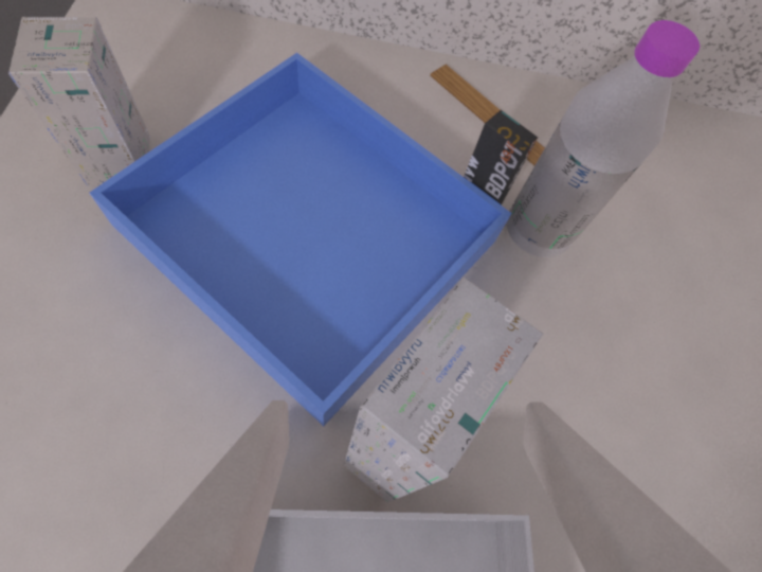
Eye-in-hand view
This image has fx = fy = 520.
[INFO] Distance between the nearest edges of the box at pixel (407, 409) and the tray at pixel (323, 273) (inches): 1.0 in
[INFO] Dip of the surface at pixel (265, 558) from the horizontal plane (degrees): 0 degrees
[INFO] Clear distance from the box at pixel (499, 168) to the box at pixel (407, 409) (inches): 6.6 in
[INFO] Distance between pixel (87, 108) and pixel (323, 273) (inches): 8.0 in
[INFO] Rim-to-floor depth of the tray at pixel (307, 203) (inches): 1.6 in
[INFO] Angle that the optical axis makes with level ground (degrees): 64 degrees
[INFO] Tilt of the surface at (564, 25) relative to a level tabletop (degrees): 90 degrees
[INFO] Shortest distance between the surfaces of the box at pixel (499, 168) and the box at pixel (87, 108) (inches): 10.5 in
